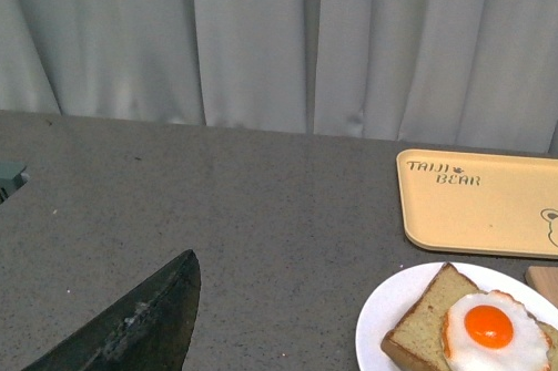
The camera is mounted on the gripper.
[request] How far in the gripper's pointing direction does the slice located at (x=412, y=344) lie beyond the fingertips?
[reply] Still 16 centimeters.
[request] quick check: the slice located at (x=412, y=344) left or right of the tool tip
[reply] Easy: right.
